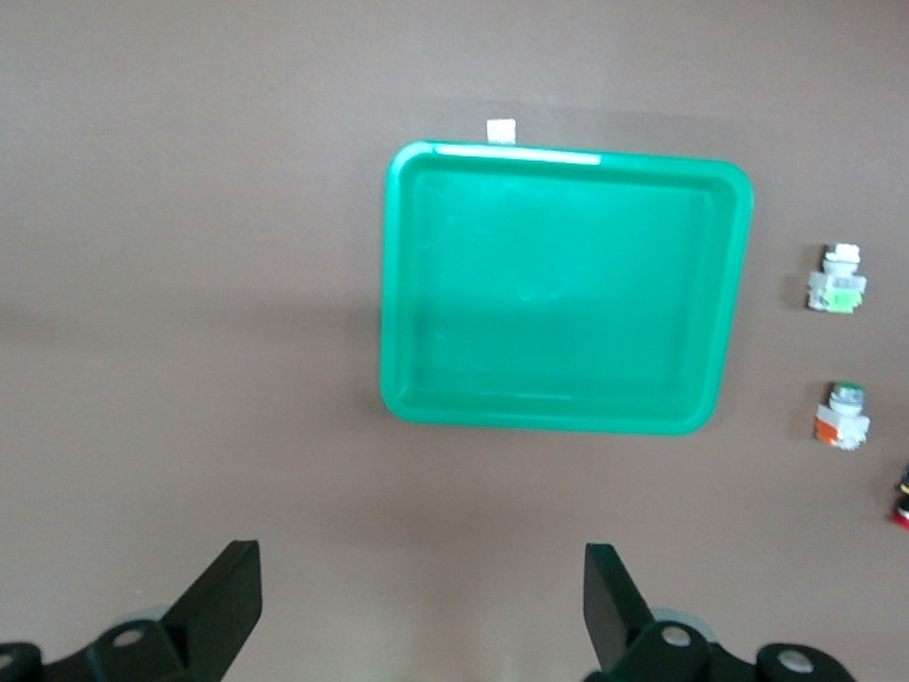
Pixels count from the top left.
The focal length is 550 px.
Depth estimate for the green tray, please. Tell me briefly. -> The depth is 53.9 centimeters.
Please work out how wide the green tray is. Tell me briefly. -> 33.0 centimeters wide.
